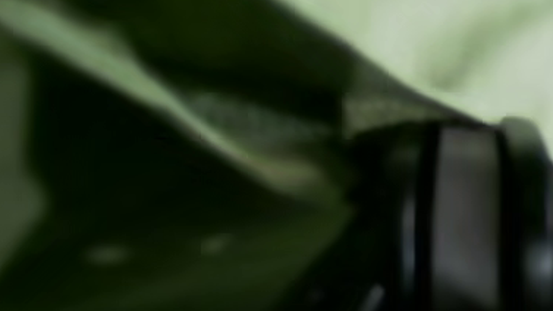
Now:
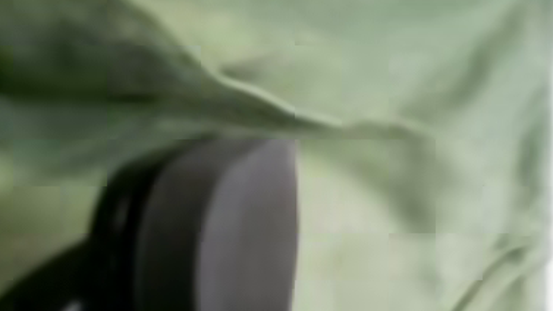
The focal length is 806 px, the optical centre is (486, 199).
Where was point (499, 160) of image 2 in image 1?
out of view
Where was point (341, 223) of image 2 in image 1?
out of view
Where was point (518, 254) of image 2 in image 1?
out of view
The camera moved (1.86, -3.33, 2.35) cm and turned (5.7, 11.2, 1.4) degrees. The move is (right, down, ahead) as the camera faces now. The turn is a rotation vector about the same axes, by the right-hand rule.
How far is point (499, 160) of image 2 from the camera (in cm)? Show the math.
Same point in image 1: out of view, so can't triangulate
Estimated depth ≈ 24.3 cm
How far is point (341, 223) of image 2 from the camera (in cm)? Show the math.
Same point in image 1: out of view, so can't triangulate
Estimated depth ≈ 20.0 cm
